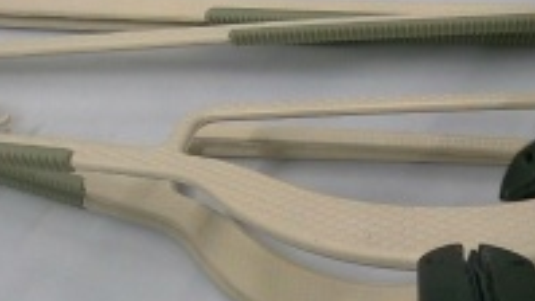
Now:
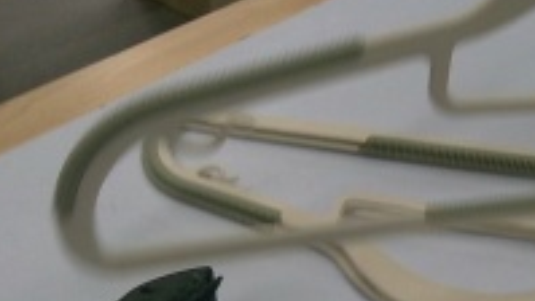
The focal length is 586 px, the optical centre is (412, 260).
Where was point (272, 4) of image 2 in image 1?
out of view
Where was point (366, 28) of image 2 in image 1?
out of view
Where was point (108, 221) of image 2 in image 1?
out of view
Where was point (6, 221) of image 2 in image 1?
out of view
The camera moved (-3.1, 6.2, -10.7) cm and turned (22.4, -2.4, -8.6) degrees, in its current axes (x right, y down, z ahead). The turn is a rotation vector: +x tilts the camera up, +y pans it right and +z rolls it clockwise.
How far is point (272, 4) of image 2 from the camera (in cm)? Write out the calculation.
In image 1: out of view, so can't triangulate
Depth by eye ≈ 53.4 cm
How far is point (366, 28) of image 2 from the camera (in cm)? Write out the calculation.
In image 1: out of view, so can't triangulate
Depth by eye ≈ 46.1 cm
